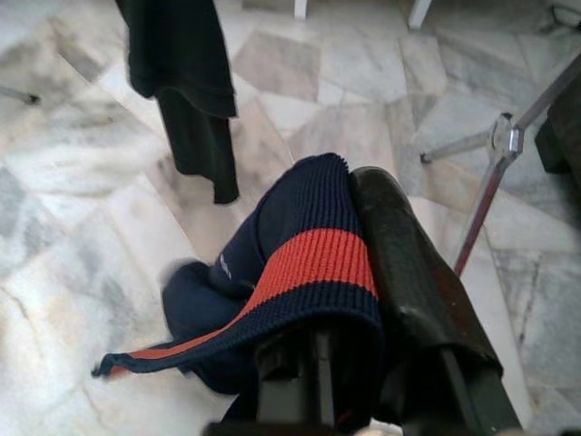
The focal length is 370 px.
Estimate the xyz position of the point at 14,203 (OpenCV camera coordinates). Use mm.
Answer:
(-637, -24, 847)

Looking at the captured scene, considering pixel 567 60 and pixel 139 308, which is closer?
pixel 567 60

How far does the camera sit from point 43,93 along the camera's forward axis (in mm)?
1022

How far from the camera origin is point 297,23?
1256mm

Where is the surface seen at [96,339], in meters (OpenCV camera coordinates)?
(-0.374, 0.241, 0.708)

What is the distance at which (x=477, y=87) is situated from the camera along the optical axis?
1142 mm

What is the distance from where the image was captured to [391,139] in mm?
1012

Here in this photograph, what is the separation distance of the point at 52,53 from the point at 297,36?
0.754 metres

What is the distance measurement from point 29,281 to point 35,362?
0.559 ft

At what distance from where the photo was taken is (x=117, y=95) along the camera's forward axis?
103.2 centimetres

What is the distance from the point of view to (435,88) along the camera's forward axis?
1.128 meters

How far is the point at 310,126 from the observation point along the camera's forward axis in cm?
101.9

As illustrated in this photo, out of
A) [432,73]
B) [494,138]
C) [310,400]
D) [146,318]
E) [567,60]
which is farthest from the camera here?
[432,73]

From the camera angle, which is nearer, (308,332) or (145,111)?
(308,332)

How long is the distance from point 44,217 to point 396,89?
3.267 feet

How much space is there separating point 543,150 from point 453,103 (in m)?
0.274

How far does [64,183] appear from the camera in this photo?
878 millimetres

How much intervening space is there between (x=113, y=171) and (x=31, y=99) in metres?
0.344

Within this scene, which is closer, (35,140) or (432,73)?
(35,140)

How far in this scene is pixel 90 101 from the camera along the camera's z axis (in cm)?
101.6

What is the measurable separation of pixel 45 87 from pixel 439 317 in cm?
124.7

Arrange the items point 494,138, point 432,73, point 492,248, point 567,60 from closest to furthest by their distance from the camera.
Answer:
point 567,60 < point 494,138 < point 492,248 < point 432,73

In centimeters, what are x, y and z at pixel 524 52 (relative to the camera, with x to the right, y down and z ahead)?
(79.1, -54.7, 125.0)
